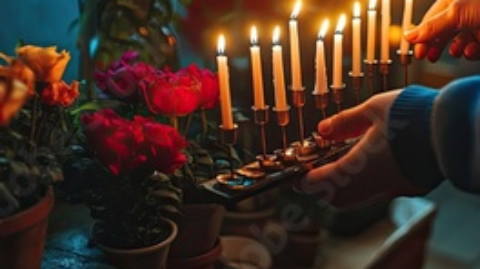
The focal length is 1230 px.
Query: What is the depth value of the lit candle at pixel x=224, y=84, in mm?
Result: Close to 1209 millimeters.
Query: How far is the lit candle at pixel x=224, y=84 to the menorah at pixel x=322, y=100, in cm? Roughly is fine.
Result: I'd say 12 centimeters.
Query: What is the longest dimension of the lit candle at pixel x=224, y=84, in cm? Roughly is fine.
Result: Approximately 9 centimeters.
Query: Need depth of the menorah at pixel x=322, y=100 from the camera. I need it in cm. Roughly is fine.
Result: Roughly 128 centimeters from the viewpoint.
